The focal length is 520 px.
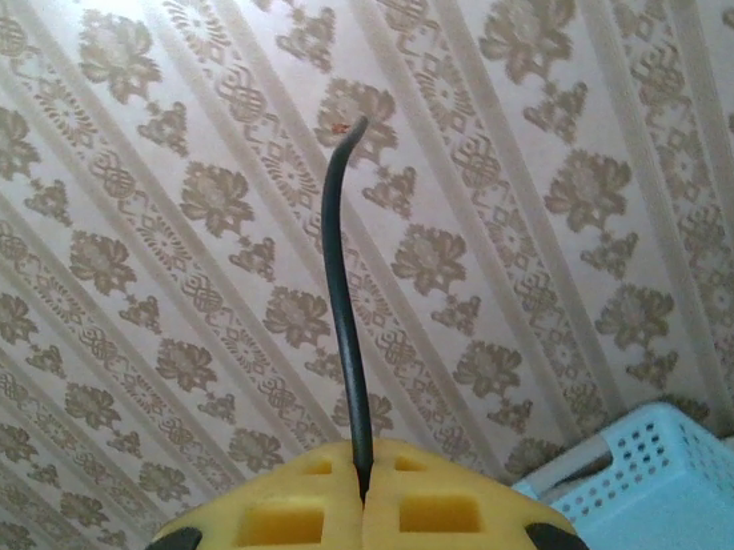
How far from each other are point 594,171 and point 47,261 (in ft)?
1.66

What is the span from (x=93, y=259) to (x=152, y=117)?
0.16 meters

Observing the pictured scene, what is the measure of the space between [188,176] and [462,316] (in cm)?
27.6

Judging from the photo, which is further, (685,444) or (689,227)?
(685,444)

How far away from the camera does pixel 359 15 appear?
375 millimetres

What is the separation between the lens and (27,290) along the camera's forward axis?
51.5 cm

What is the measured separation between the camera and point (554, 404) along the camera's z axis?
527 mm

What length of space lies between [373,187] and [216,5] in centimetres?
18.1

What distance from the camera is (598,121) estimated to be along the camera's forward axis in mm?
397

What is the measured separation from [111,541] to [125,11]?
670 mm

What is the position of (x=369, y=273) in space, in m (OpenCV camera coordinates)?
(0.002, -0.001, 0.475)

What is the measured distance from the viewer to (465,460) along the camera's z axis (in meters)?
0.57

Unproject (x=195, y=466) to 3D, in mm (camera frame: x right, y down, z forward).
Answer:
(-206, 230, 617)

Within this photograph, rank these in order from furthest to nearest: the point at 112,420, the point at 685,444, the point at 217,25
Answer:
the point at 112,420
the point at 685,444
the point at 217,25

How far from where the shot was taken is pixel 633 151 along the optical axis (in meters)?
0.41

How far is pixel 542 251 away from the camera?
45.1 cm

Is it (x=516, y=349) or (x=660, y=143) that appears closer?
(x=660, y=143)

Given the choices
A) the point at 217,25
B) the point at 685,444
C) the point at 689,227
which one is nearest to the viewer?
the point at 217,25

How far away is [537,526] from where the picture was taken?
6.4cm

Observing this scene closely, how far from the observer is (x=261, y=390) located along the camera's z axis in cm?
55.3

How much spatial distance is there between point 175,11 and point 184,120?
8.1cm

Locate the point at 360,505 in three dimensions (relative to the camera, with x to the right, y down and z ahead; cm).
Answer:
(-0.1, 3.1, 6.9)
